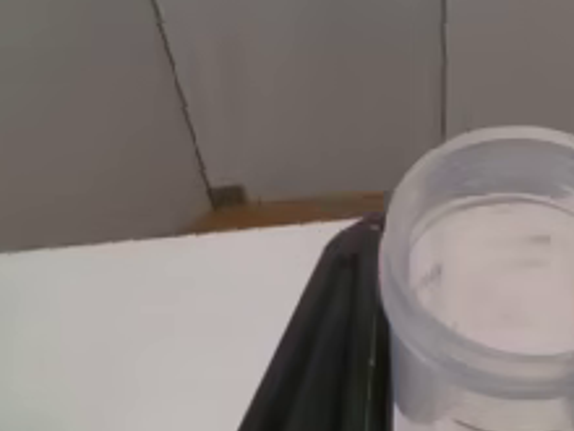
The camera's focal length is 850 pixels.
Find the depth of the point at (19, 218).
50.6 inches
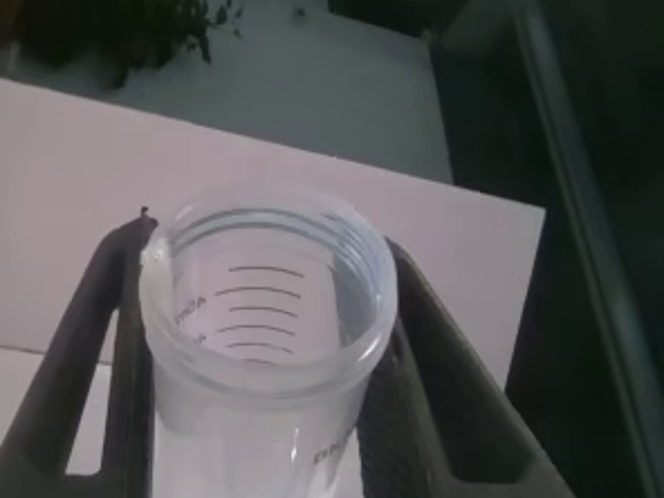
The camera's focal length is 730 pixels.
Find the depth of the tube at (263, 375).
3.6 inches
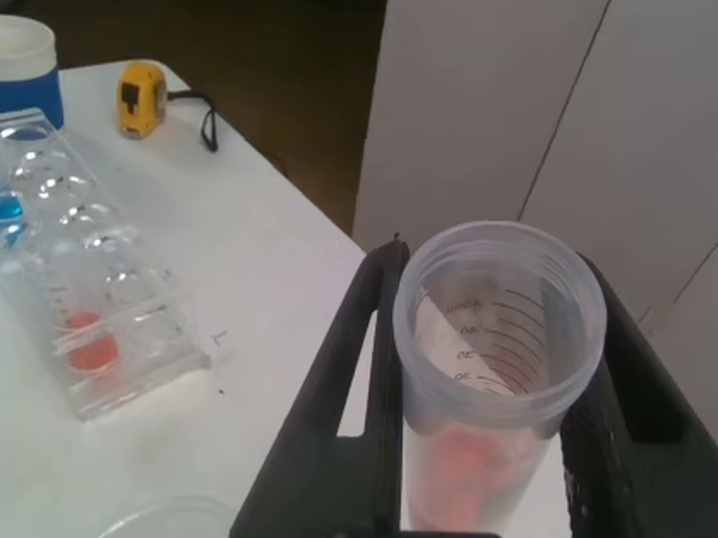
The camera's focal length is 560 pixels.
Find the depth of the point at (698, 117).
34.7 inches
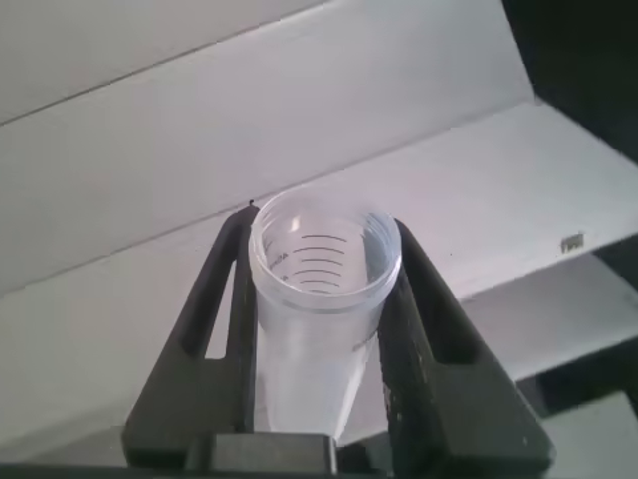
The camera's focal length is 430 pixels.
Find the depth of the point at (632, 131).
43.0 inches
